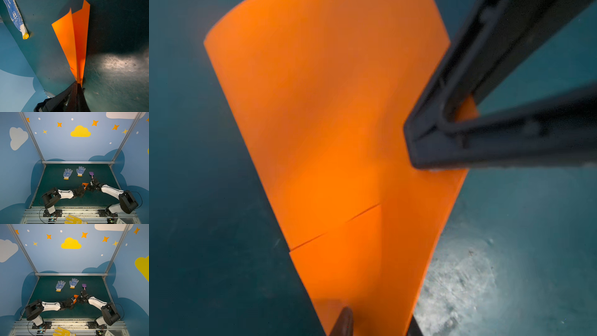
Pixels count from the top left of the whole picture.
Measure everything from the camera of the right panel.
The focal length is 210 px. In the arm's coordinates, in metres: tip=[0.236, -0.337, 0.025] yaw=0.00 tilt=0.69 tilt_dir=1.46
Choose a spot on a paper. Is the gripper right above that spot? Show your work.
Paper: at (337, 134)
Going straight down, the gripper lands at: (372, 305)
Gap right in the image ≈ -0.019 m
Gap up in the image ≈ 0.080 m
Image right, in the arm's axes = (cos(yaw), sin(yaw)) = (cos(0.00), sin(0.00)) = (1.000, 0.000)
Image up, in the arm's axes = (-sin(yaw), cos(yaw)) = (0.000, 1.000)
Move = gap right * image right + gap up * image up = -0.019 * (1.000, 0.000) + 0.080 * (0.000, 1.000) = (-0.019, 0.080) m
Target = tip + move = (0.236, -0.337) + (-0.019, 0.080) = (0.217, -0.257) m
Length of the move = sqrt((-0.019)^2 + 0.080^2) = 0.082 m
Lined up (within 0.02 m)? 0.082 >= 0.02, so no
